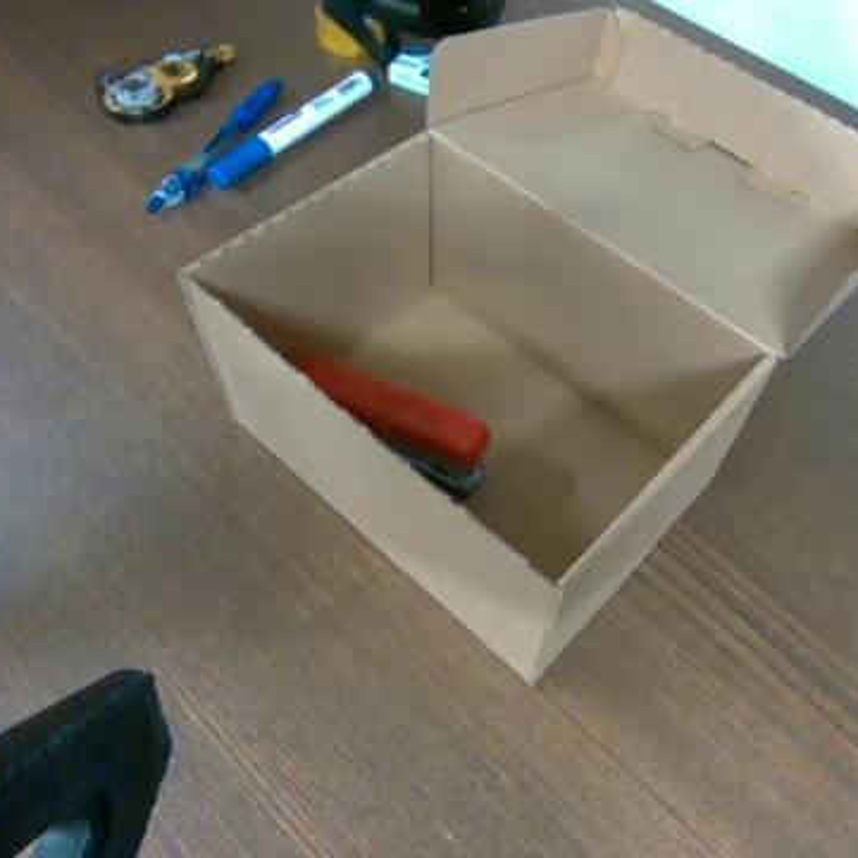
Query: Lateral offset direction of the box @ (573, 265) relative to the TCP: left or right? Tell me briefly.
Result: I'd say right.
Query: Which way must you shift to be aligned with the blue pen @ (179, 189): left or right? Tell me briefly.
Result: Going by the photo, left.
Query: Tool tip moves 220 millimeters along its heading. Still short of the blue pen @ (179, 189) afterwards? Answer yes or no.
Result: Yes
